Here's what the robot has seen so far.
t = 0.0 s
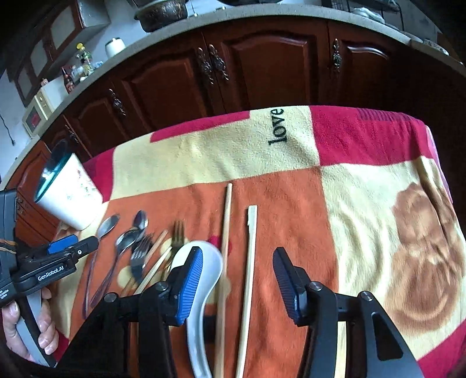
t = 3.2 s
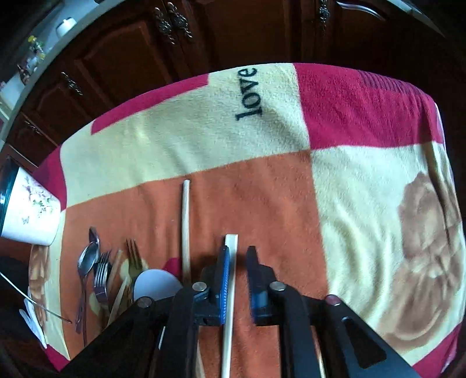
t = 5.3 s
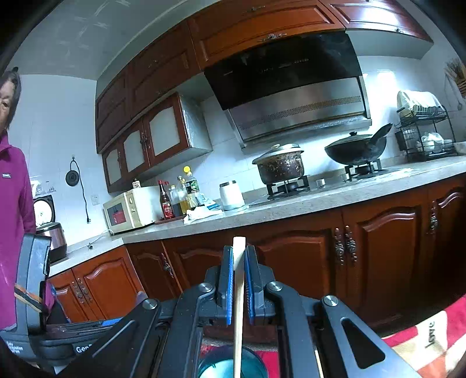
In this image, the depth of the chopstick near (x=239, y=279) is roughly 11.1 cm.
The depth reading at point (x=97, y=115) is 128.5 cm.
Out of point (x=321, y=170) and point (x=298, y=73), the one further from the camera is point (x=321, y=170).
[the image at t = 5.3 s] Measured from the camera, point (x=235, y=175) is 125.0 cm away.
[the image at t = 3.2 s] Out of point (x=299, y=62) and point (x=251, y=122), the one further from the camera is point (x=299, y=62).
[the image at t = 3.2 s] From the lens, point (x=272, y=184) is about 14.7 cm away.
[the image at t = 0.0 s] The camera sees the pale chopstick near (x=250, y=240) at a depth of 17.5 cm.
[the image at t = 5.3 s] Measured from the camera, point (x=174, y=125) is 102.8 cm away.
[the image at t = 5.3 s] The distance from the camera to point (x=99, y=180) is 136.6 cm.
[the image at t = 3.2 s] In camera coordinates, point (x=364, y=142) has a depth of 14.0 cm.
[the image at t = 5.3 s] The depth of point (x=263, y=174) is 82.2 cm.
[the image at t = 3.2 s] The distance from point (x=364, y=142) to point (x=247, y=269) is 16.6 cm.
